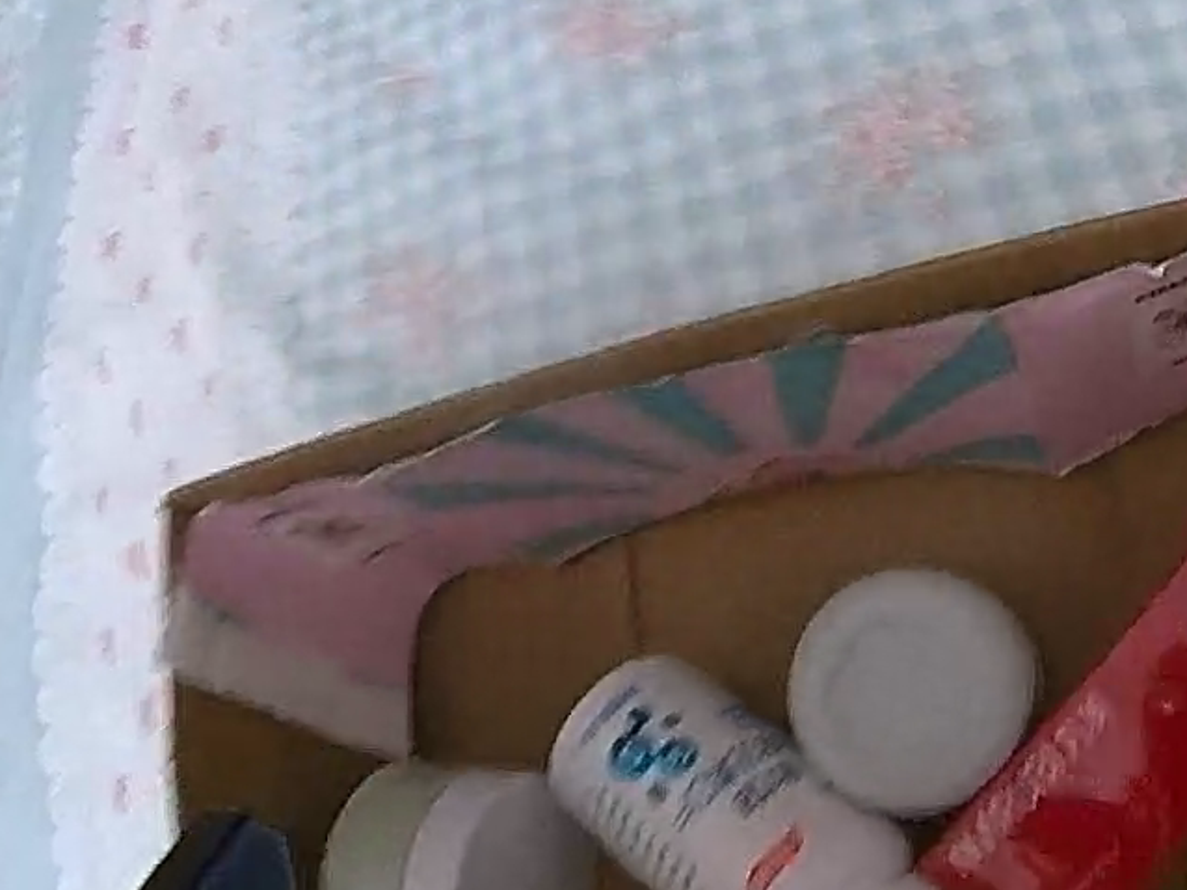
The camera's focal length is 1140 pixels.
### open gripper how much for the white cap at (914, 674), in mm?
Looks like 55 millimeters.

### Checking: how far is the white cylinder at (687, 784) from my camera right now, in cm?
Estimated at 24.9 centimeters.

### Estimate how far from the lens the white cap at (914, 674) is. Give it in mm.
Roughly 245 millimeters from the viewpoint.

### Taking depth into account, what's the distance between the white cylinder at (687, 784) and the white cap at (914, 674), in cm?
It comes to 5.6 centimeters.

